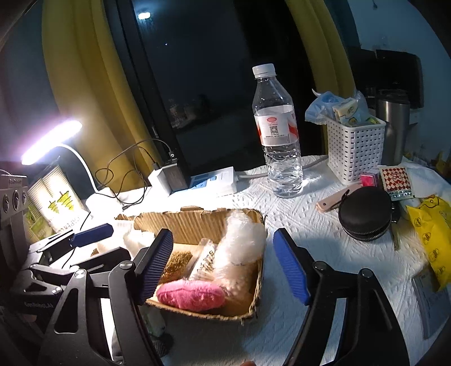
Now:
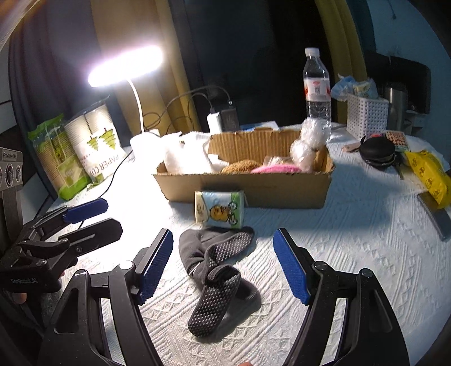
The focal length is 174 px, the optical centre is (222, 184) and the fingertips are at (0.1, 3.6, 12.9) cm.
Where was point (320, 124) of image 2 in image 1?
[247, 227]
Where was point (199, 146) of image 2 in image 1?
[120, 237]
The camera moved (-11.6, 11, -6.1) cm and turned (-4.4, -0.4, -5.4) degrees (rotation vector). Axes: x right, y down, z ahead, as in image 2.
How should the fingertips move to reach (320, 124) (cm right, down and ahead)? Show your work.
Same point in image 1: (247, 227)
Lens distortion: too large to triangulate
Estimated depth: about 20.3 cm
Right of the camera: about 13.5 cm
Down from the camera: about -8.3 cm
From the fingertips = (right, down, depth) - fingertips = (13.5, -8.3, 20.3) - (0.1, 3.6, 12.9) = (13.4, -11.9, 7.4) cm
Between the fingers? no
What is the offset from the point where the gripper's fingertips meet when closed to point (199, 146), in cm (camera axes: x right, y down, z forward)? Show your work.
Same point in image 1: (120, 237)
Lens distortion: too large to triangulate
Estimated depth: about 28.4 cm
Right of the camera: about -3.9 cm
Down from the camera: about -6.3 cm
From the fingertips = (right, down, depth) - fingertips = (-3.9, -6.3, 28.4) - (0.1, 3.6, 12.9) = (-4.0, -9.9, 15.5) cm
Between the fingers? no
